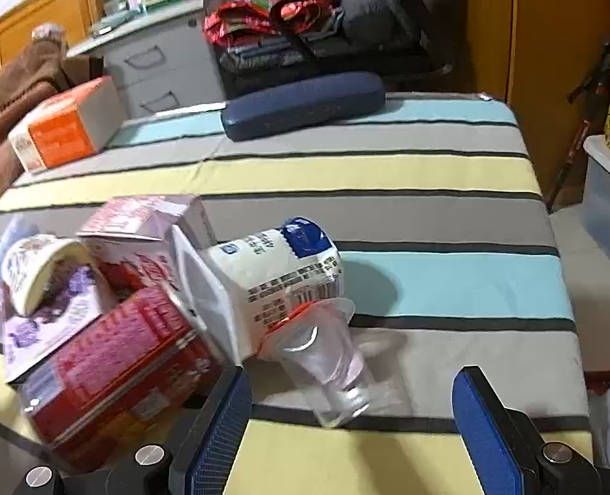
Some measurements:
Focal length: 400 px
**Question:** What's the depth of pixel <524, 24> in this frame?
**Answer:** 23.4 in

**Question:** closer one? pixel <436, 38> / pixel <93, 447>
**Answer:** pixel <93, 447>

**Question:** Which of these two is further from the camera: pixel <178, 230>, pixel <482, 53>?
**Answer:** pixel <482, 53>

**Question:** Can you see whether pixel <206, 360> or pixel <378, 171> is farther from the camera?
**Answer:** pixel <378, 171>

